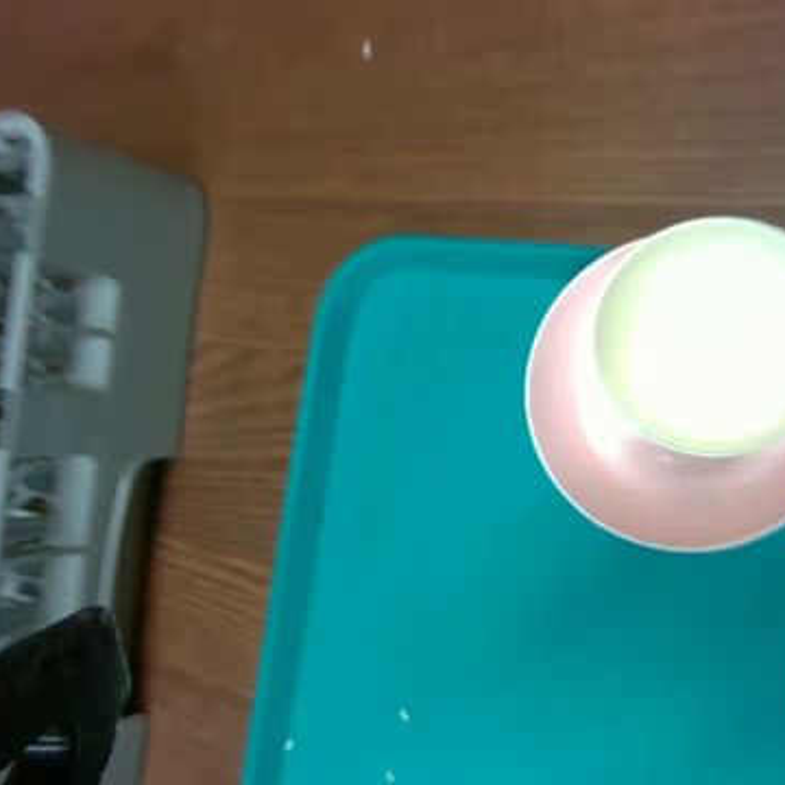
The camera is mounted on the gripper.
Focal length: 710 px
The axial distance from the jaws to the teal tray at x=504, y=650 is 18.2 centimetres.
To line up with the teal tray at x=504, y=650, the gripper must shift right.
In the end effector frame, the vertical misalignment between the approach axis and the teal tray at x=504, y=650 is 18.1 centimetres down.
